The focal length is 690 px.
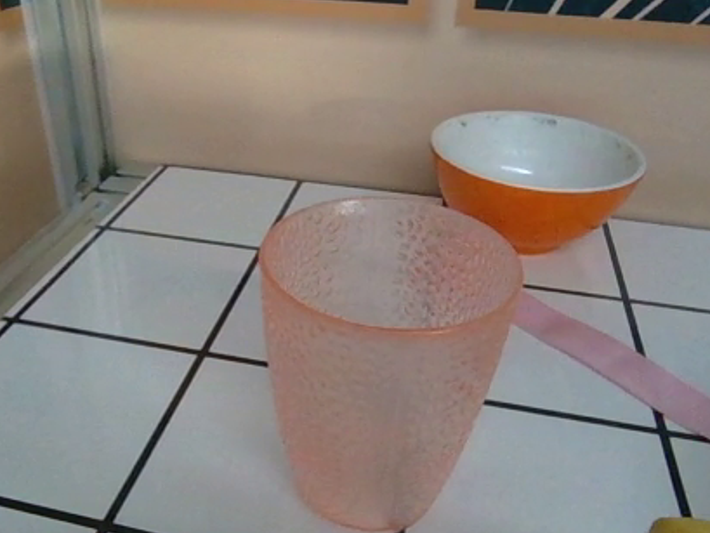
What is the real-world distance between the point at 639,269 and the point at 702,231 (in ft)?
0.244

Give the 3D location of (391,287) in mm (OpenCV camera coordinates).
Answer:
(12, 7, 238)

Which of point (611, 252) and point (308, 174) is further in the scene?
point (308, 174)

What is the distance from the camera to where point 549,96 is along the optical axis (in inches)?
18.28

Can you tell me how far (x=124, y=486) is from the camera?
242 millimetres

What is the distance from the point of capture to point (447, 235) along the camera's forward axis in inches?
8.90

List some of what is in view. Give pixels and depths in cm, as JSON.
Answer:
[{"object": "upright cup", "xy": [386, 360], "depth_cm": 17.8}, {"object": "bag strap", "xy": [653, 388], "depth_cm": 31.5}]

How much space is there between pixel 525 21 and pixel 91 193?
0.316 meters

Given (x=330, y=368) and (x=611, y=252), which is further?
(x=611, y=252)

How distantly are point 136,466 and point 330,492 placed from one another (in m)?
0.080

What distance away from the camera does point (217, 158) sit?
52.0cm

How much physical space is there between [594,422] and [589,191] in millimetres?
120

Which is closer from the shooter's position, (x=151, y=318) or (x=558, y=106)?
(x=151, y=318)

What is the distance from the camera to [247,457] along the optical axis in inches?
10.23

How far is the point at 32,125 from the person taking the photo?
467 millimetres

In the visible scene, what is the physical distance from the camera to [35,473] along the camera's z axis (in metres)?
0.243

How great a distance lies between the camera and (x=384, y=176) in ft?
1.657

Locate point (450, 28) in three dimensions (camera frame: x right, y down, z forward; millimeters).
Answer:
(60, -152, 455)
